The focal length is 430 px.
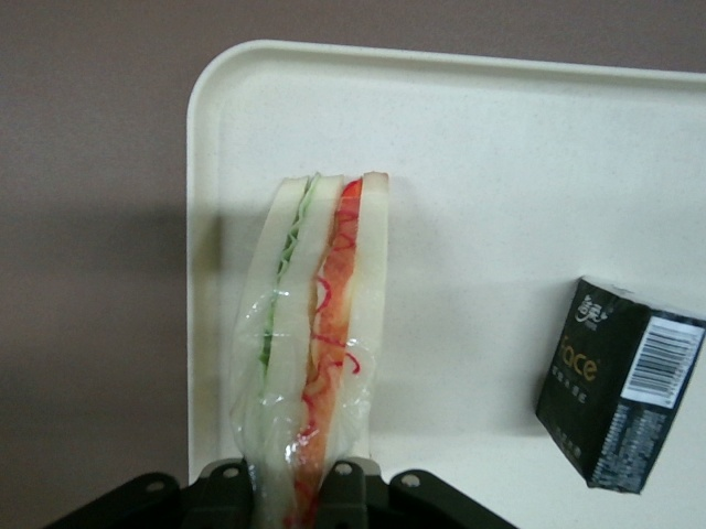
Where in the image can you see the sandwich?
[314,353]

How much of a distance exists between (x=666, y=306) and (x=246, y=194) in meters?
0.18

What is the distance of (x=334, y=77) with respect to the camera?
0.19m

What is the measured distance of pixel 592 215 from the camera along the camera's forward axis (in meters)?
0.20

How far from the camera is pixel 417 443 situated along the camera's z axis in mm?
219

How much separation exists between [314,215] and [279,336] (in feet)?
0.15

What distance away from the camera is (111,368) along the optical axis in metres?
0.22

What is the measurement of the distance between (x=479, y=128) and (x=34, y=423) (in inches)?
10.54

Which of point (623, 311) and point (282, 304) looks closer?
point (282, 304)

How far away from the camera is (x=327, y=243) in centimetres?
14.4

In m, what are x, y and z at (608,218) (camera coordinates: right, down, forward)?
(0.117, -0.024, 0.198)

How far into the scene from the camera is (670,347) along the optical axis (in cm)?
15.6

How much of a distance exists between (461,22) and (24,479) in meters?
0.32

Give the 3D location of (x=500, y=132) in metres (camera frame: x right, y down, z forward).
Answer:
(0.065, -0.062, 0.192)

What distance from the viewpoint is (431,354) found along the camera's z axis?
0.691 feet

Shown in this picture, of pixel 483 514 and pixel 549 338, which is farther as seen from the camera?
pixel 549 338

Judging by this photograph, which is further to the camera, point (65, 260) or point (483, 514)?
point (65, 260)

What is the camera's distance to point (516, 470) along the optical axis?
22.1 cm
